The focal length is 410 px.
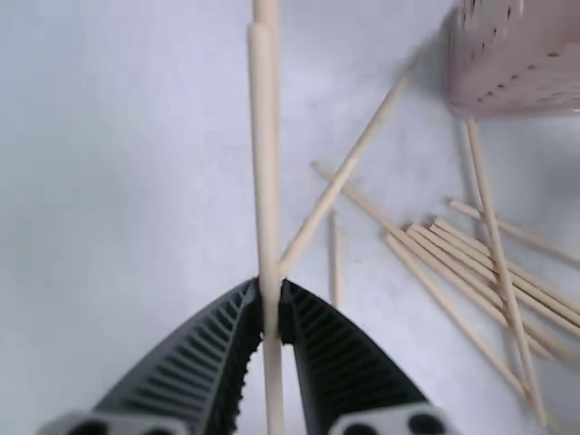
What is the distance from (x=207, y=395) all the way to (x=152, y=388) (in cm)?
1.2

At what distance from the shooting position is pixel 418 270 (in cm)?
25.1

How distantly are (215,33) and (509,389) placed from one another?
28.5 centimetres

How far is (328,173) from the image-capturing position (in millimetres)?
252

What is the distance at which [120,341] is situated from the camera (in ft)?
0.928

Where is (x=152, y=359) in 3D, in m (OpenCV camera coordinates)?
(-0.029, 0.033, 0.094)

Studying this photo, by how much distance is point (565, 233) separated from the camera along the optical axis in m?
0.244

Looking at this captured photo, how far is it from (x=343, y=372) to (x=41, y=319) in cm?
26.9

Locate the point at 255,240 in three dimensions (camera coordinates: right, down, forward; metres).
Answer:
(-0.017, 0.018, 0.264)

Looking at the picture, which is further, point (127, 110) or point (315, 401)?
point (127, 110)

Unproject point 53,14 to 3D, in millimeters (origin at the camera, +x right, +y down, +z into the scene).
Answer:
(-141, -122, 255)

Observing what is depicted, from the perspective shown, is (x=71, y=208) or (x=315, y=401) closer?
(x=315, y=401)

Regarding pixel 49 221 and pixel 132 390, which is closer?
pixel 132 390

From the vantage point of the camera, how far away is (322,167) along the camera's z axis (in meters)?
0.252

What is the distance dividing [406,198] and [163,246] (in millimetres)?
157

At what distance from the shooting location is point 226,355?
0.316ft

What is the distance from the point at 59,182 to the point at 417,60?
237 mm

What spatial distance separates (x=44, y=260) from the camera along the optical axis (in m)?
0.282

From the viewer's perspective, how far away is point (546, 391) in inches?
10.18

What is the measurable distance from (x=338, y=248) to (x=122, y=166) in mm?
148

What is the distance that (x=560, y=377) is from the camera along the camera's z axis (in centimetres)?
25.6
